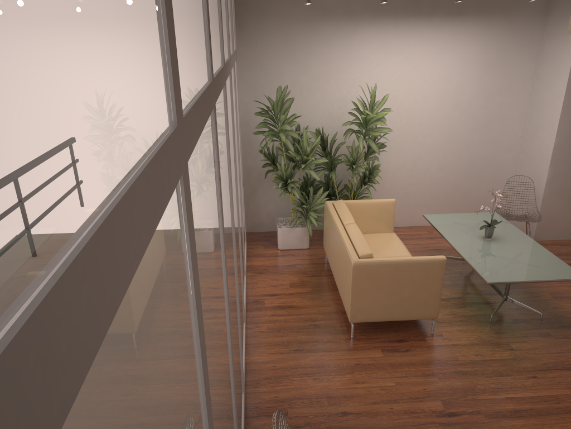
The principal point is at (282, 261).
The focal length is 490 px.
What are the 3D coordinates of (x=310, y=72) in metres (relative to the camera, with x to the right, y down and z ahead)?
(0.37, -2.46, 6.37)

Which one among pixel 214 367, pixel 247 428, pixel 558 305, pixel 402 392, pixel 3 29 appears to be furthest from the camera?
pixel 558 305

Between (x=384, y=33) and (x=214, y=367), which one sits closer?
(x=214, y=367)

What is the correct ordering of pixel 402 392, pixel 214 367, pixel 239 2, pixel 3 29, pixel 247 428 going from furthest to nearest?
pixel 239 2
pixel 402 392
pixel 247 428
pixel 214 367
pixel 3 29

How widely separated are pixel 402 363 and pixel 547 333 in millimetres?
1559

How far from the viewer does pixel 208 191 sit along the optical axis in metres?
1.67

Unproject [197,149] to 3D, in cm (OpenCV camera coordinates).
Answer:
(-24, -31, 137)

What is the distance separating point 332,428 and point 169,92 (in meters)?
3.16

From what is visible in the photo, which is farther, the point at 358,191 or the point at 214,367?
the point at 358,191

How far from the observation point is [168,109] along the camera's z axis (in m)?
0.93

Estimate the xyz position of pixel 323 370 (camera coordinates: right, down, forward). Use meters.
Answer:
(0.36, 0.93, 4.27)

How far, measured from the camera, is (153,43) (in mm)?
809

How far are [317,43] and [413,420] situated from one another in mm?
4723

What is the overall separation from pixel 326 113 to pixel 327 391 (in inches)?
158

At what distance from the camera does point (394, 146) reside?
6.84 m

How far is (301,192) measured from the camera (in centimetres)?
667

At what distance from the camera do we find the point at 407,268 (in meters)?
4.43

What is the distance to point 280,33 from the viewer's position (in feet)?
20.2

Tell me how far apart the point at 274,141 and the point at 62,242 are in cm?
587

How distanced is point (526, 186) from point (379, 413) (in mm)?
4688

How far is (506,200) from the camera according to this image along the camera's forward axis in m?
6.59

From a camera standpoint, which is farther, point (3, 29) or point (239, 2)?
point (239, 2)

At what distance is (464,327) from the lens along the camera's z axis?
4852 millimetres
